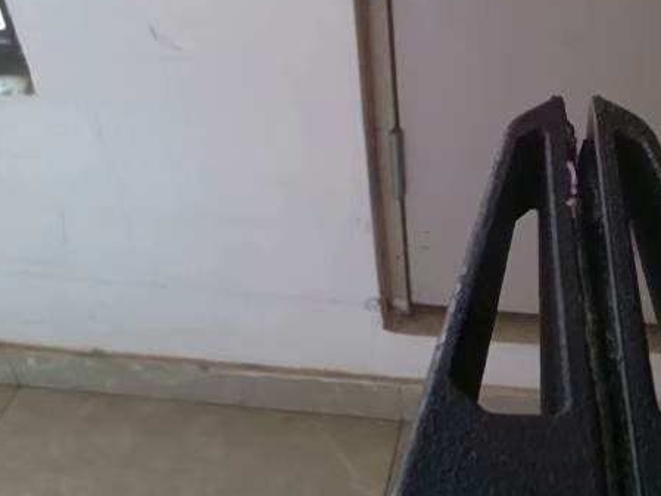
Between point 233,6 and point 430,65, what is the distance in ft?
0.77

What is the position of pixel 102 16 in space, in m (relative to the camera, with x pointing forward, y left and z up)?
(1.156, 0.260, 0.270)

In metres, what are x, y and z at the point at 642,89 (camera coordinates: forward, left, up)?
(1.056, -0.358, 0.182)

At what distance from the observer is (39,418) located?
160.0 centimetres

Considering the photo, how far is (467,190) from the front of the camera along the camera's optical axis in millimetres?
1210

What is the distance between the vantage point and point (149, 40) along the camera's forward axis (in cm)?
116.2

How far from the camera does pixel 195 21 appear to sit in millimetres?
1126

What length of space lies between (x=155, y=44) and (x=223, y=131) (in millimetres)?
135

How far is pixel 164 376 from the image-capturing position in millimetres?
1559

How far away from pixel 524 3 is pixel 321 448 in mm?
753

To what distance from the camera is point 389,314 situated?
4.542 feet

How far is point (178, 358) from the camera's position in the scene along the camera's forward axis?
154.8 centimetres

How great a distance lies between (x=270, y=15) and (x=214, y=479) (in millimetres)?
708

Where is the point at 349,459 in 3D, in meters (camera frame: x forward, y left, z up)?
(1.451, -0.034, -0.309)

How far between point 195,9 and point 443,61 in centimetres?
28.9

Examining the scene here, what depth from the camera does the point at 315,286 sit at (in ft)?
4.50

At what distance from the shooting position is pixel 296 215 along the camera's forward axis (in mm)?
1290
